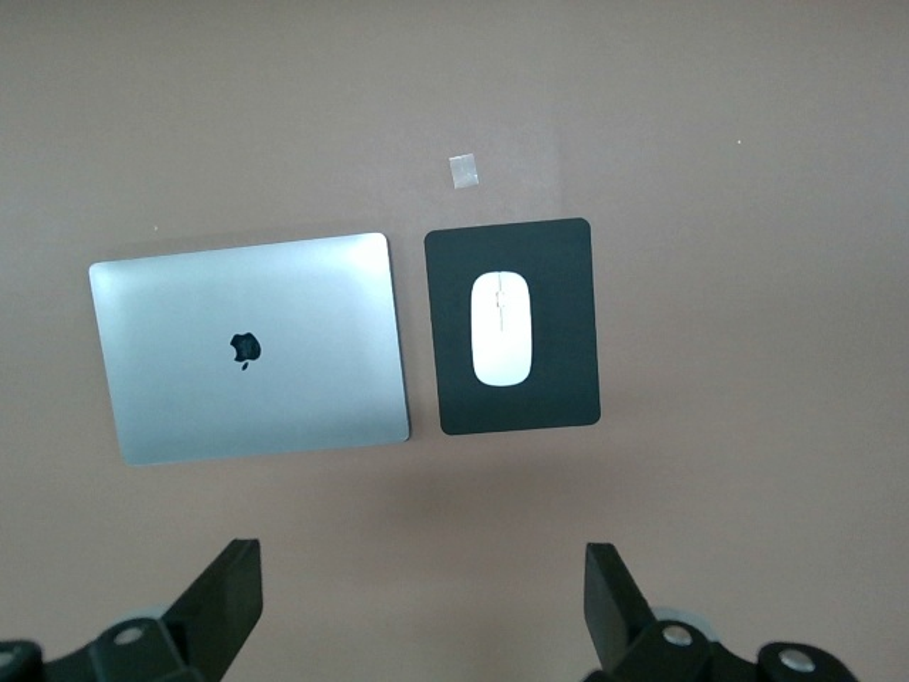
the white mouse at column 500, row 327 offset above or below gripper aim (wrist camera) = up by 48 mm
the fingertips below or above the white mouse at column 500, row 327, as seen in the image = below
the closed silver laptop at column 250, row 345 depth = 552 mm
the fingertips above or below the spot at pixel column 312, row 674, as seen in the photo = above
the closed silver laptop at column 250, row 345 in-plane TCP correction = left by 200 mm; up by 29 mm
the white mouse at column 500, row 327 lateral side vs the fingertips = right
